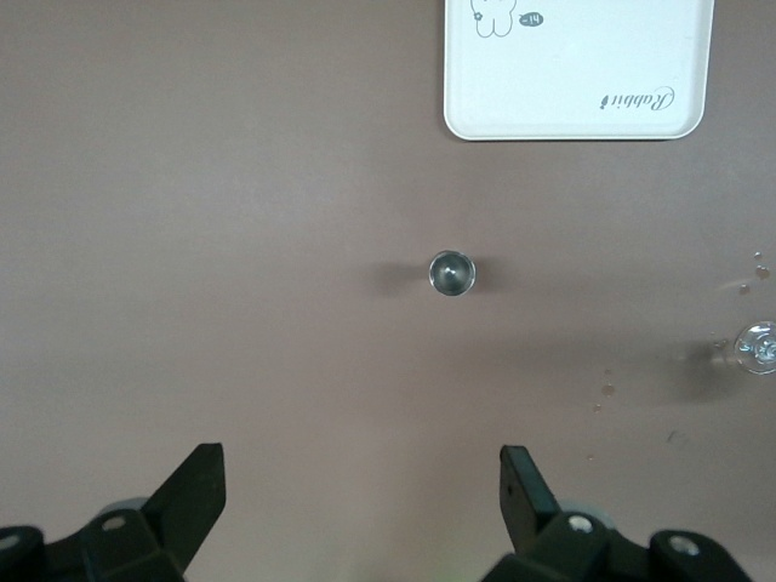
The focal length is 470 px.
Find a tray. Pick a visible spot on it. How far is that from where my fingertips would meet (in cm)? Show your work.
Where the fingertips would meet: at (362, 473), depth ≈ 16.4 cm
Tray: at (575, 90), depth ≈ 56.4 cm
Forward = object depth - fingertip depth = 56.4 - 16.4 = 40.0 cm
Right of the fingertips ≈ 23.2 cm
Down from the fingertips ≈ -31.1 cm
Total distance = √(forward² + right² + down²) = √(40.0² + 23.2² + (-31.1)²) = 55.7 cm
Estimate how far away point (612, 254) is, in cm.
59.2
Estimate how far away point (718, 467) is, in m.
0.627
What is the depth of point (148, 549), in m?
0.094
